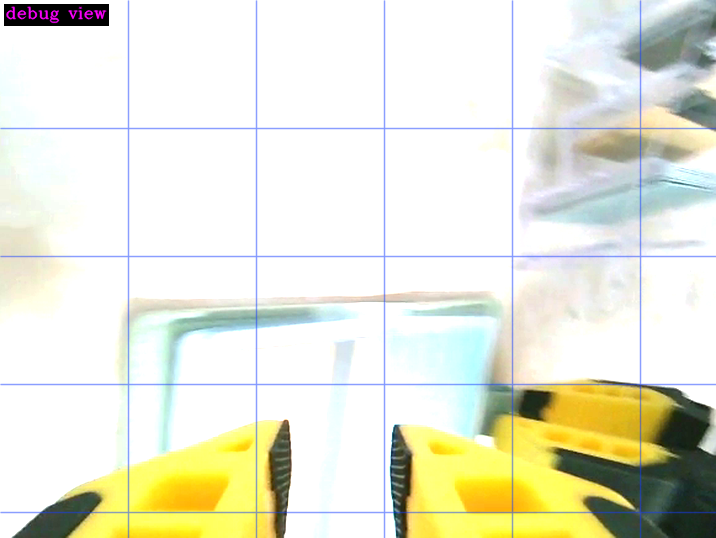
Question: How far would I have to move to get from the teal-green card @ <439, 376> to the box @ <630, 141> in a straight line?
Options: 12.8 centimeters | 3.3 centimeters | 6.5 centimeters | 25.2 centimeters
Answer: 12.8 centimeters

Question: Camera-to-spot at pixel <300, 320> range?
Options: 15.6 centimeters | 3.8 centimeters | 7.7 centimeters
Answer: 15.6 centimeters

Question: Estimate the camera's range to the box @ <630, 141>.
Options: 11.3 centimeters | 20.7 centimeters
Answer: 20.7 centimeters

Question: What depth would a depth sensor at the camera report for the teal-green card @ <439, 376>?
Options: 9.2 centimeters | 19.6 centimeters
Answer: 19.6 centimeters

